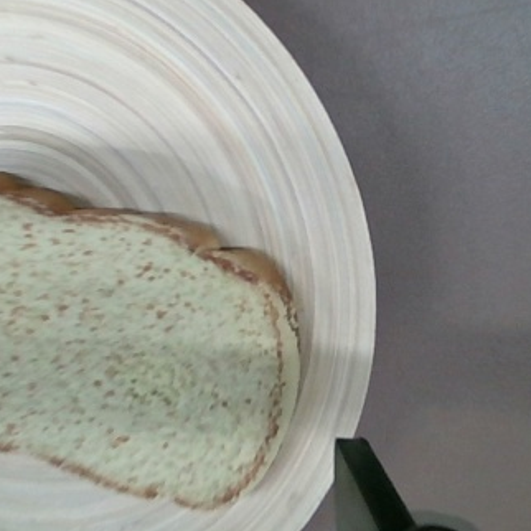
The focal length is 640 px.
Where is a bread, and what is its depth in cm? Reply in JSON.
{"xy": [127, 348], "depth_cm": 24.7}
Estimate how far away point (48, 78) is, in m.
0.250
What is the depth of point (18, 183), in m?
0.268
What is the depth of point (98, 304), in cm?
24.9
